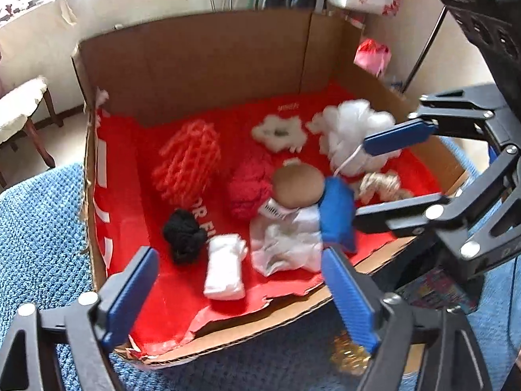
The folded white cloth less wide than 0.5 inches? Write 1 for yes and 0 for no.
0
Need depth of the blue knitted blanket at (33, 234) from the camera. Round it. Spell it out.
seven inches
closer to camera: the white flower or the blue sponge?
the blue sponge
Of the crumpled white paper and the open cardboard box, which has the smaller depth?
the crumpled white paper
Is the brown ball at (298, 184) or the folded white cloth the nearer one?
the folded white cloth
